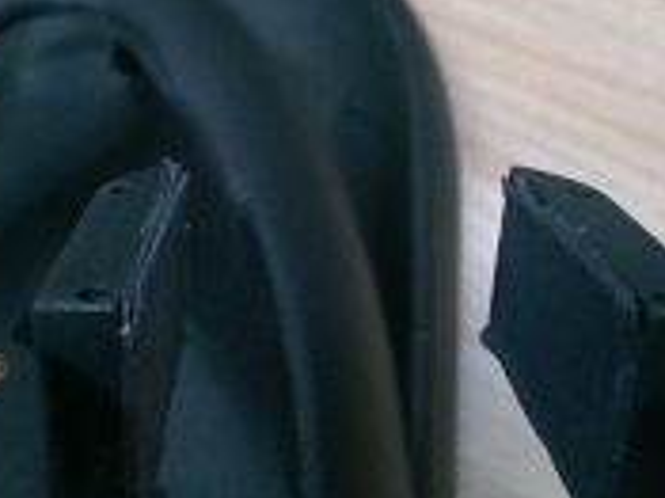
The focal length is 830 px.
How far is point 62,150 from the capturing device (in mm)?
189

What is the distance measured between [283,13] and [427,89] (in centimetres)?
4.1

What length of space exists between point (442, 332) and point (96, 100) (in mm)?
100

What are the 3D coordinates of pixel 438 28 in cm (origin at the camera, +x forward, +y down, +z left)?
(21.1, -5.6, -2.7)

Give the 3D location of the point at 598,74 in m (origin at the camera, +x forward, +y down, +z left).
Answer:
(0.201, -0.042, -0.063)

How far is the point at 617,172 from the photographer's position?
18.5 centimetres

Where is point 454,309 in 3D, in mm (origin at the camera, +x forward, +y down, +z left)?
(167, 12, -24)

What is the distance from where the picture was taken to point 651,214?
0.588ft

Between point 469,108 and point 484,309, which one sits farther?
point 469,108

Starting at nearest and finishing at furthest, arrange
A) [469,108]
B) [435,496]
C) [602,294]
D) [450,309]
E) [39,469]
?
[39,469]
[602,294]
[435,496]
[450,309]
[469,108]

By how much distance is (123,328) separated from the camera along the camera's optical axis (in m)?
0.071

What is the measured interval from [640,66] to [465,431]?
4.06 inches

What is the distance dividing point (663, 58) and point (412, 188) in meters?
0.077

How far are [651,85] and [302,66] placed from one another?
0.082m

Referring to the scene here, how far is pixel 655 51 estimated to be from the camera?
204 millimetres

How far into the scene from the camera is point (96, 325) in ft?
0.231

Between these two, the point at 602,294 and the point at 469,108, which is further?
the point at 469,108

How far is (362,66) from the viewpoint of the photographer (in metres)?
0.189

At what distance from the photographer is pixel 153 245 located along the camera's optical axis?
8.3 centimetres

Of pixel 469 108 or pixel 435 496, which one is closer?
pixel 435 496

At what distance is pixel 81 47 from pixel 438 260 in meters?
0.106

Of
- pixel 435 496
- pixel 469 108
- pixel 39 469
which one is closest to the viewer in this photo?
pixel 39 469

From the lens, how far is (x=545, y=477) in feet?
0.498
